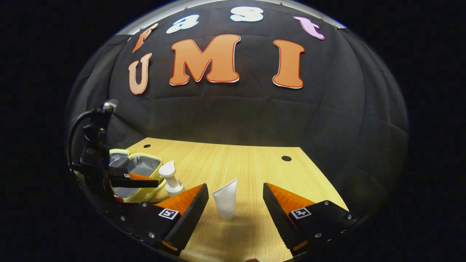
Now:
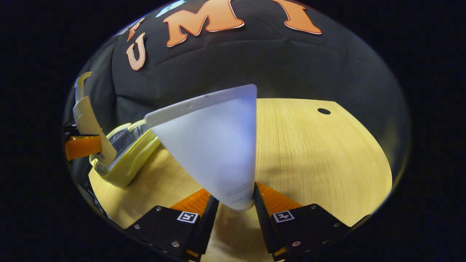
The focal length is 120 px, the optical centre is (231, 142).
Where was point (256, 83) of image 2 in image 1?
[238, 131]
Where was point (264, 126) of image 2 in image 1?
[239, 174]
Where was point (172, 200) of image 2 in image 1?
hidden
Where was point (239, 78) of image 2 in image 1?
[224, 127]
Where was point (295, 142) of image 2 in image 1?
[260, 187]
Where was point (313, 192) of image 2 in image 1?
[269, 218]
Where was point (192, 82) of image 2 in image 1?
[184, 124]
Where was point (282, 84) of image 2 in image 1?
[258, 135]
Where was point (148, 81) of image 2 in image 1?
[144, 110]
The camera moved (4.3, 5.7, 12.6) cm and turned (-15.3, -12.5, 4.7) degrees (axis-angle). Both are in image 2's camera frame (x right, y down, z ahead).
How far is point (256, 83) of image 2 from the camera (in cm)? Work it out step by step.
In image 1: (238, 131)
Lens distortion: too large to triangulate
Depth ~ 43.8 cm
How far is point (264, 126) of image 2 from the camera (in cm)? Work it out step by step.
In image 1: (239, 174)
Lens distortion: too large to triangulate
Depth ~ 30.5 cm
